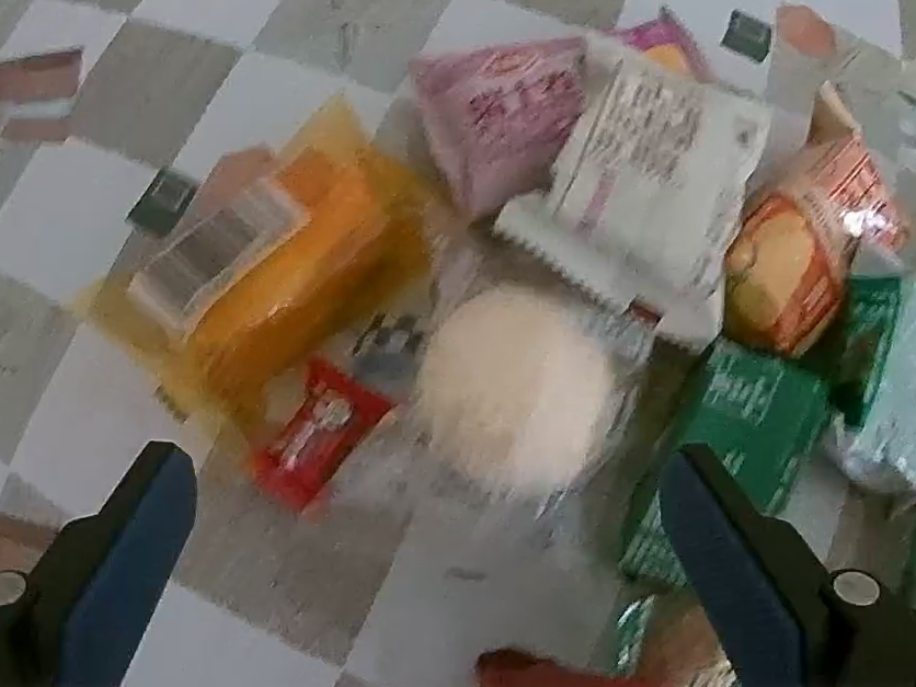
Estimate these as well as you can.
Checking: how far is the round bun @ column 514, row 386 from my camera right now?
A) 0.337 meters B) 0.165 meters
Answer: B
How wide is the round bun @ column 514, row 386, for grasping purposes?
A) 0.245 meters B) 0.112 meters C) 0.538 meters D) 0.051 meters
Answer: D
